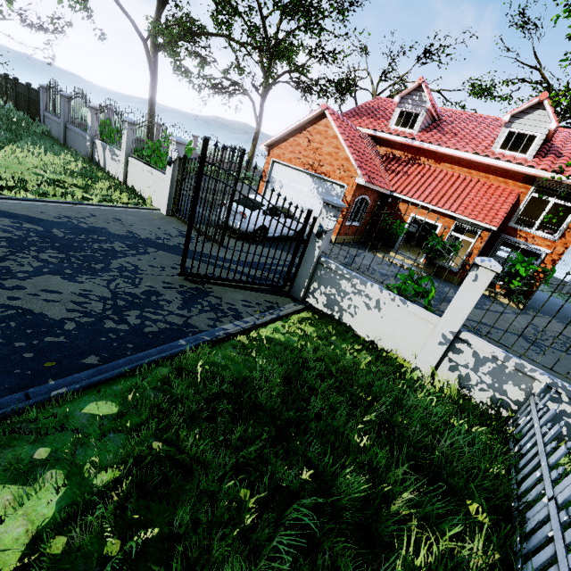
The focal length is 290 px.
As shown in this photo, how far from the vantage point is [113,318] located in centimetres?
455

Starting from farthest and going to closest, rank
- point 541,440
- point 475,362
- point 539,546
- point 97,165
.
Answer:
1. point 97,165
2. point 475,362
3. point 541,440
4. point 539,546

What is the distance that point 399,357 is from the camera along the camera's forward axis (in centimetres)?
604

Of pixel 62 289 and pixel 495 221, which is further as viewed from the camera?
pixel 495 221

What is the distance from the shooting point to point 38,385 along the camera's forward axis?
10.6ft

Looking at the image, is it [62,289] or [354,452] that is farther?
[62,289]

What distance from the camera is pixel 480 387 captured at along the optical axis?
17.5 feet

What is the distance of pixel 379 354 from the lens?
5859 mm

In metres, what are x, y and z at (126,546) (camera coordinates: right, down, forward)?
(-1.25, 2.04, 2.24)

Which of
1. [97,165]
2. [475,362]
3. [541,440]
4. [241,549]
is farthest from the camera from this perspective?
[97,165]

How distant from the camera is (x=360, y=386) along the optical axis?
15.8 feet

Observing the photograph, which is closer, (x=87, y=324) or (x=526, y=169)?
(x=87, y=324)

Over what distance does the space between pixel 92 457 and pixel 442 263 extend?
54.9 ft

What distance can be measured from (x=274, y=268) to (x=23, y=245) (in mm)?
5798

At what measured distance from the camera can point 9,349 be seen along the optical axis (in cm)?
348

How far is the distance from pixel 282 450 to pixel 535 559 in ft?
8.36

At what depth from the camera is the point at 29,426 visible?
281 centimetres

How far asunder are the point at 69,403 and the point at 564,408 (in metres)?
7.15

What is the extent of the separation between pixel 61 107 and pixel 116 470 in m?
18.6

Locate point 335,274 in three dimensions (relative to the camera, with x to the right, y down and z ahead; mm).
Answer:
(1183, -266, 6820)

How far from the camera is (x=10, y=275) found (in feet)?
15.4

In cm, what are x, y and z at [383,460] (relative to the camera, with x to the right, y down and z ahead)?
(118, 211, 344)

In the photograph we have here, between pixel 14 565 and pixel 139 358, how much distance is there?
7.45 feet
